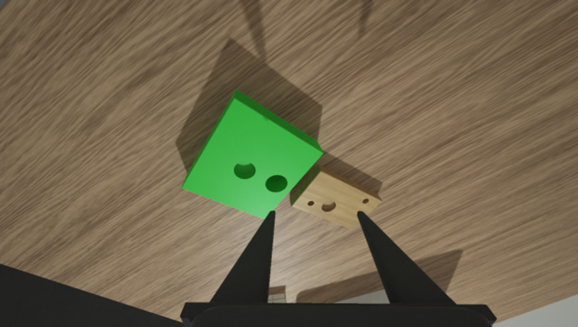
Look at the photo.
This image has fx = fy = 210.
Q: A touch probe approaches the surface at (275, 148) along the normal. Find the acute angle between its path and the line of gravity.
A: About 0 degrees
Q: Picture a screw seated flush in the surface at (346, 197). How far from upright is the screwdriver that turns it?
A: About 0 degrees
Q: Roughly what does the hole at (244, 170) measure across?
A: About 2 centimetres
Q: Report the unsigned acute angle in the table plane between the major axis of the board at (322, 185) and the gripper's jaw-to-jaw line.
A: About 33 degrees
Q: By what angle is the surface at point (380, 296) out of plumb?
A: About 0 degrees
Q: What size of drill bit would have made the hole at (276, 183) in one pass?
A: About 2 centimetres
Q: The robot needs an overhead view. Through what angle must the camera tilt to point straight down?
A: About 35 degrees
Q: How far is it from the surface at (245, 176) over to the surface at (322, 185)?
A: About 7 centimetres
